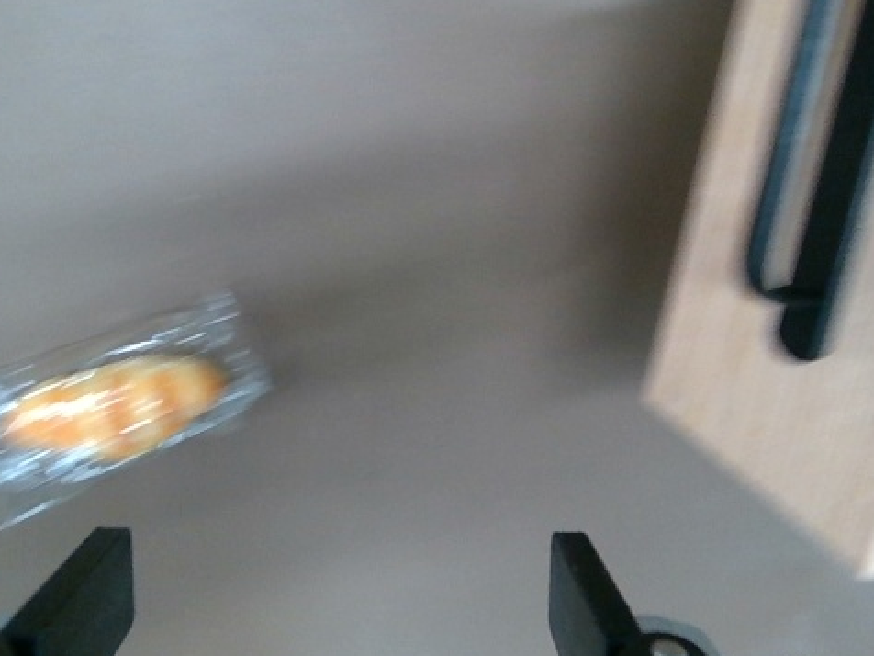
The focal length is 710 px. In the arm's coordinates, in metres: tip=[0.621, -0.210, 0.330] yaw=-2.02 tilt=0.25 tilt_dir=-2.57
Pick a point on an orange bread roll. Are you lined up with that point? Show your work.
Orange bread roll: pixel (116, 410)
Spot straight below the gripper: (261, 214)
Offset right in the image ≈ -0.104 m
Offset up in the image ≈ -0.121 m
Image right, in the arm's axes = (cos(yaw), sin(yaw)) = (cos(-2.02), sin(-2.02)) = (-0.434, -0.901)
Image up, in the arm's axes = (-sin(yaw), cos(yaw)) = (0.901, -0.434)
Move = offset right × image right + offset up × image up = -0.104 × (-0.434, -0.901) + (-0.121) × (0.901, -0.434) = (-0.064, 0.146) m
Target = tip + move = (0.621, -0.210) + (-0.064, 0.146) = (0.557, -0.064) m
Length of the move = √((-0.064)² + 0.146²) = 0.159 m
Lined up (within 0.02 m)? 0.159 ≥ 0.02, so no
